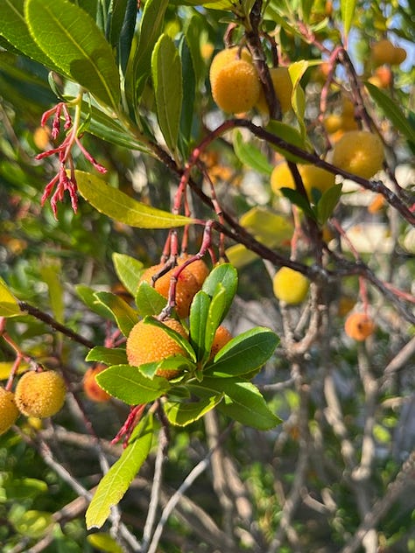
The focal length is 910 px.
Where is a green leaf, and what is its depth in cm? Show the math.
Location: (167, 88)
Opposite edges: (164, 34), (172, 151)
Span in pixels = sqrt((172 - 164)**2 + (151 - 34)**2) = 117 px
Physical span ~ 4.6 cm
Distance from the camera = focal length * physical span / span in pixels = 910 * 4.6 / 117 = 35.8 cm
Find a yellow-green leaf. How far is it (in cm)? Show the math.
Location: (124, 205)
Opposite edges: (76, 181), (190, 223)
Span in pixels = sqrt((190 - 76)**2 + (223 - 181)**2) = 121 px
Physical span ~ 4.9 cm
Distance from the camera = focal length * physical span / span in pixels = 910 * 4.9 / 121 = 36.9 cm
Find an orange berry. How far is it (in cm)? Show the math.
Location: (154, 345)
Opposite edges: (126, 347), (186, 337)
Span in pixels = sqrt((186 - 126)**2 + (347 - 337)**2) = 61 px
Physical span ~ 2.2 cm
Distance from the camera = focal length * physical span / span in pixels = 910 * 2.2 / 61 = 32.8 cm
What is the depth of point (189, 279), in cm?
36.2
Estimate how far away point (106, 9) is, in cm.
34.5
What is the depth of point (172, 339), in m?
0.34
